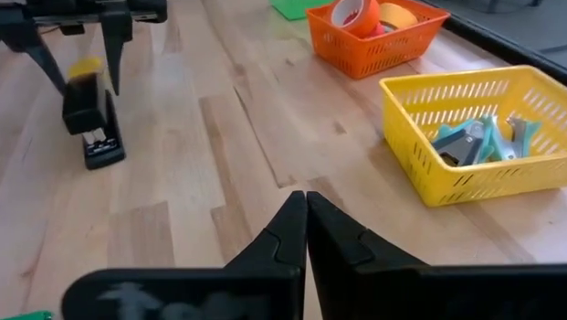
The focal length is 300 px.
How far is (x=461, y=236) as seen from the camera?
8.45 inches

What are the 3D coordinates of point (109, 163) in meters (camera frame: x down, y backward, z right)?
(0.003, -0.265, -0.156)

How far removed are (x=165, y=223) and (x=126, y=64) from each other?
275 millimetres

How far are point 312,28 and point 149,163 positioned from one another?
0.263m

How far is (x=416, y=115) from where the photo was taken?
28.2cm

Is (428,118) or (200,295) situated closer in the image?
(200,295)

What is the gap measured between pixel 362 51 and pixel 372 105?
61 millimetres

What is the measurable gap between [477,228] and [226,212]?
0.188 metres

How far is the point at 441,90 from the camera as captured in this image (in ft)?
0.888

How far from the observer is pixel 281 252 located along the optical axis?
0.208ft

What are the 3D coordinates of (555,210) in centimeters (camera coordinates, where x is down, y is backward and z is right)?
(3.9, -22.9, 21.2)

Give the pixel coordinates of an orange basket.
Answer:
(376, 39)

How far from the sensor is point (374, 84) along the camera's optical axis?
359 millimetres

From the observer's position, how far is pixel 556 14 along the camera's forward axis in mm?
2693

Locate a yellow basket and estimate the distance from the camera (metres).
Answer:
(467, 131), 0.249 metres

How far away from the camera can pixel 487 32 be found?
427mm

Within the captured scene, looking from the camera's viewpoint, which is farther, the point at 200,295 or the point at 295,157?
the point at 295,157

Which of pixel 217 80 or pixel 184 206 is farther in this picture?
pixel 217 80

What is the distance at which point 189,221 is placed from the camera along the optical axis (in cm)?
22.4
